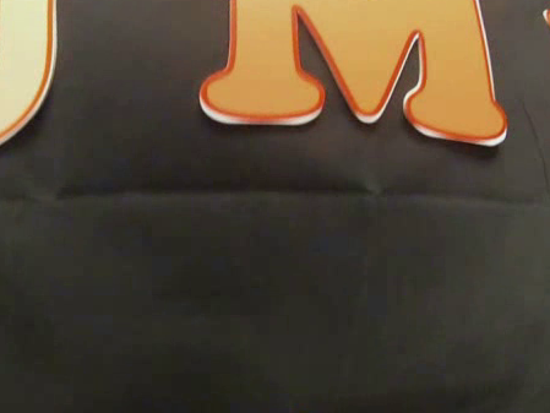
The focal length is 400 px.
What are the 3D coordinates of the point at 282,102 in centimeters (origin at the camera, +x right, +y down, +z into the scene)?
(1.1, -11.9, 38.9)

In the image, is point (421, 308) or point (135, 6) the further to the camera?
point (421, 308)

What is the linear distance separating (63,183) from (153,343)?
0.732 feet

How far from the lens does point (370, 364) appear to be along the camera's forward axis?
44.8cm

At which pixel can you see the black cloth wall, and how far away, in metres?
(172, 291), 0.397 metres

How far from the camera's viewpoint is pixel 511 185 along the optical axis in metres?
0.453

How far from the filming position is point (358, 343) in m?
0.440

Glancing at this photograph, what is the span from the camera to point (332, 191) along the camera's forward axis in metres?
0.411

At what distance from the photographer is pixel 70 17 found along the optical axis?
0.343 m

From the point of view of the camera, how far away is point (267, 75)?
1.256 ft

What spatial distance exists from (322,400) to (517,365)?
1.108ft

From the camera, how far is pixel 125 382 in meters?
0.401

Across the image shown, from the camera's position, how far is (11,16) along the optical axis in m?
0.330

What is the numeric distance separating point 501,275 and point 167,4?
52.9 cm

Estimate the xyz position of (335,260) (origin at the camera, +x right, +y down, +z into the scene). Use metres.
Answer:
(0.065, 0.063, 0.421)

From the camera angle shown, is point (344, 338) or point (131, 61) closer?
point (131, 61)

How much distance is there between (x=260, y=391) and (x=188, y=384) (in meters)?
0.088
